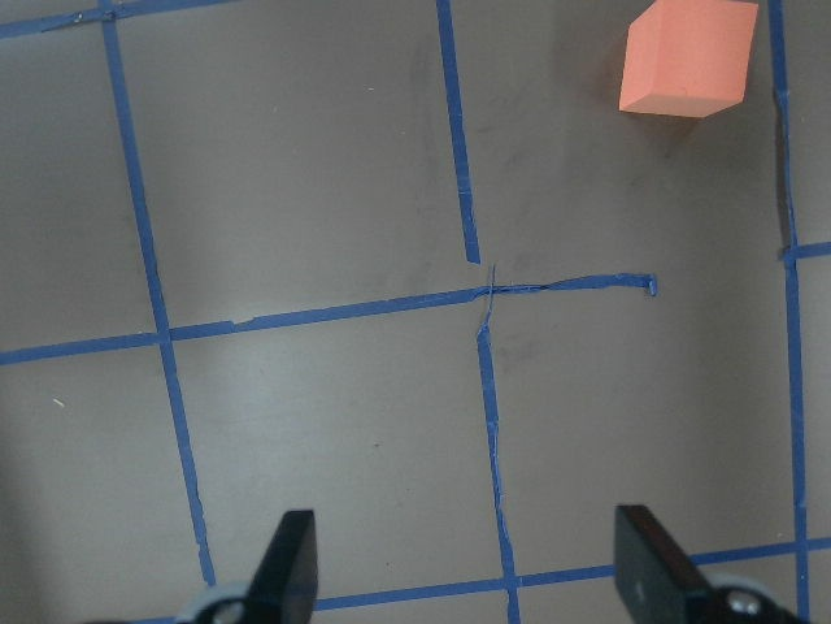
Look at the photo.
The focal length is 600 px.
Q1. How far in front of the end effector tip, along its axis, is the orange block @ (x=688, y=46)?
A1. ~24.4 cm

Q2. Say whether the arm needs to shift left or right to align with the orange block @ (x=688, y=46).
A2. right

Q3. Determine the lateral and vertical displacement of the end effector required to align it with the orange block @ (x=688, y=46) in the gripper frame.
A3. 15.7 cm to the right, then 20.3 cm up

